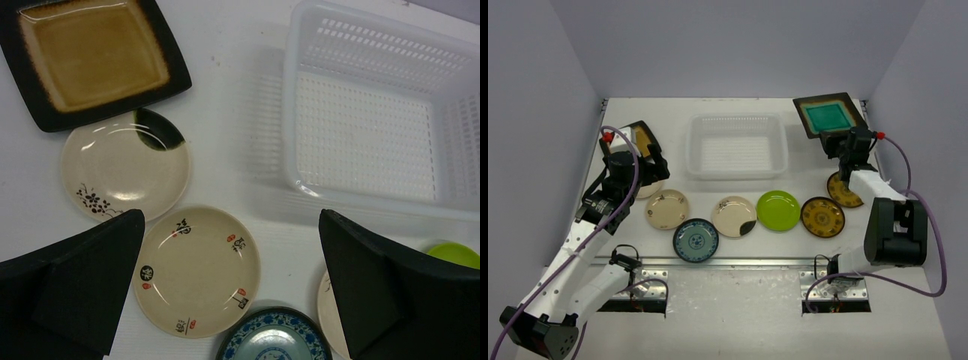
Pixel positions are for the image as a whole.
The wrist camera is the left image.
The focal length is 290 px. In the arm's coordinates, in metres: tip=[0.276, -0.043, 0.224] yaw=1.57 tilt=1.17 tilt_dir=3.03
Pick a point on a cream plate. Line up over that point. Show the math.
Cream plate: at (196, 271)
Spot straight below the gripper: (193, 245)
Gap right in the picture ≈ 0.005 m
Gap up in the picture ≈ -0.030 m
Picture right, in the arm's axes = (cos(yaw), sin(yaw)) = (cos(1.57), sin(1.57)) = (0.001, 1.000)
Picture up, in the arm's axes = (-sin(yaw), cos(yaw)) = (-1.000, 0.001)
Move = gap right × picture right + gap up × picture up = 0.005 × (0.001, 1.000) + (-0.030) × (-1.000, 0.001) = (0.030, 0.005) m
New position = tip + move = (0.276, -0.043) + (0.030, 0.005) = (0.306, -0.038) m
Length of the move = √(0.030² + 0.005²) = 0.030 m
Lined up before moving (within 0.02 m)? 0.030 ≥ 0.02, so no
